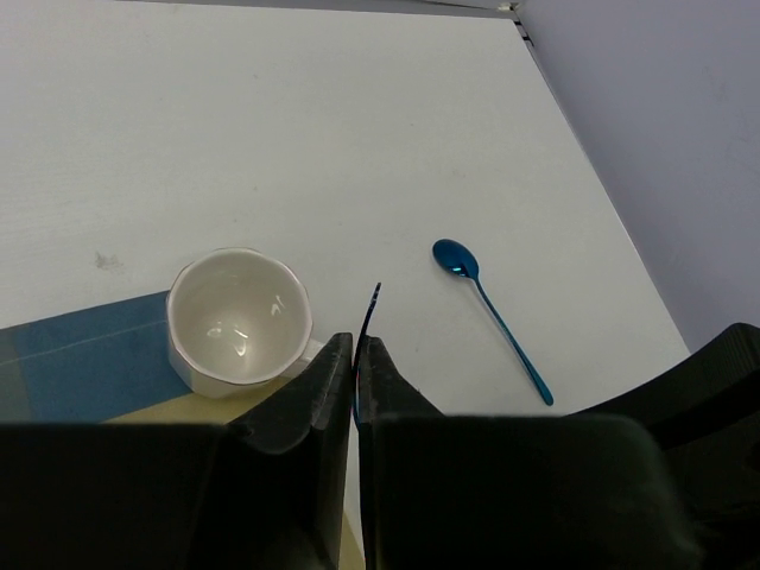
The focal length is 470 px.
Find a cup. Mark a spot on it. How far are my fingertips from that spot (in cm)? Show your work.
Where the fingertips would meet: pixel (357, 345), depth: about 14.9 cm
Cup: pixel (239, 311), depth: about 33.0 cm
Ahead = object depth - fingertip depth = 33.0 - 14.9 = 18.1 cm
Right of the fingertips: about -9.1 cm
Down from the fingertips: about -0.3 cm
Total distance = sqrt(ahead^2 + right^2 + down^2) = sqrt(18.1^2 + (-9.1)^2 + (-0.3)^2) = 20.3 cm
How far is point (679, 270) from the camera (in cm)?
64.7
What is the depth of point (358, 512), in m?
0.36
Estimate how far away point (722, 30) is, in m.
0.54
